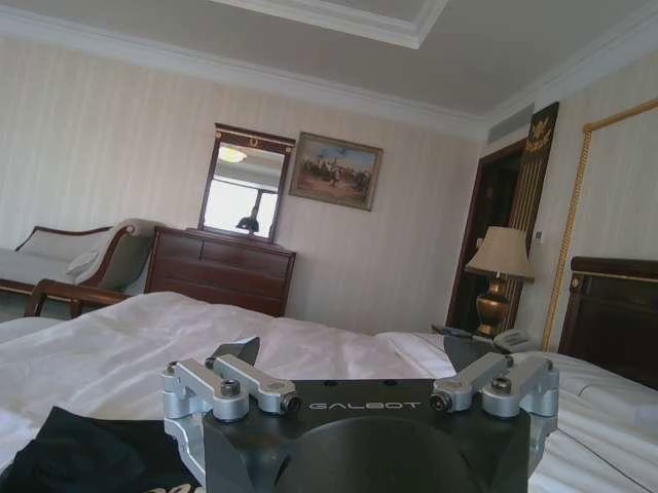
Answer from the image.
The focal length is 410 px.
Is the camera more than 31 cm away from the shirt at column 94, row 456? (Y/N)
Y
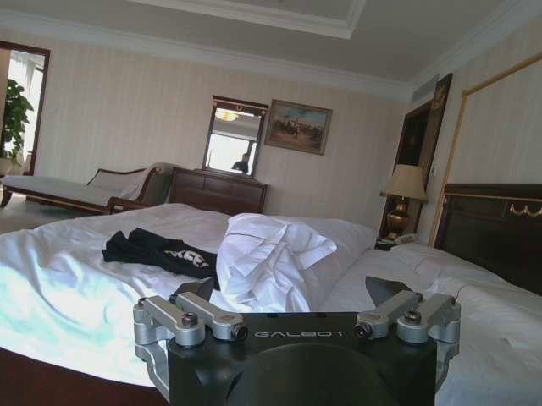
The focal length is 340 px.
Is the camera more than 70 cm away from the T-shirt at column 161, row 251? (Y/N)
Y
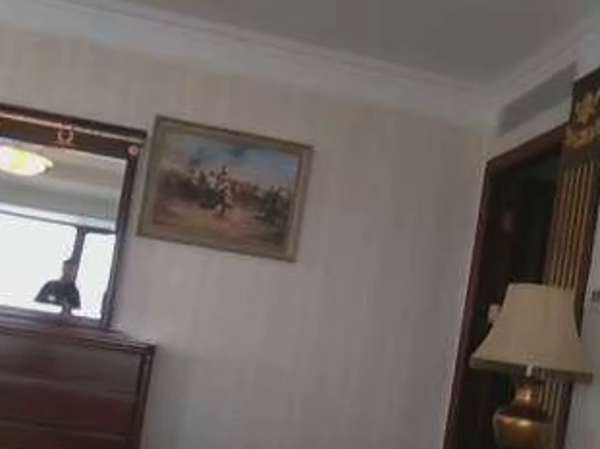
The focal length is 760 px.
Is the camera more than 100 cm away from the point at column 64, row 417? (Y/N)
Y
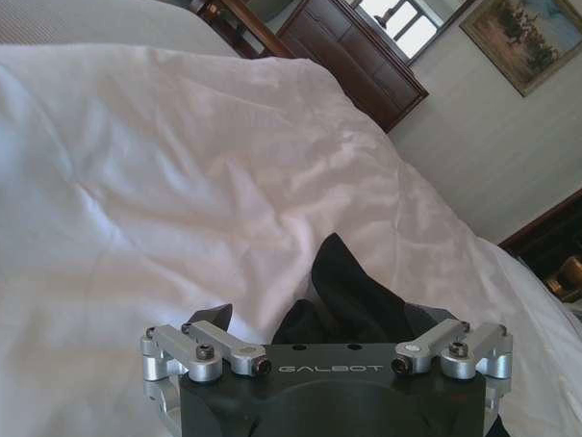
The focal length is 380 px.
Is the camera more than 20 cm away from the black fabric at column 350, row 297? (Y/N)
Y
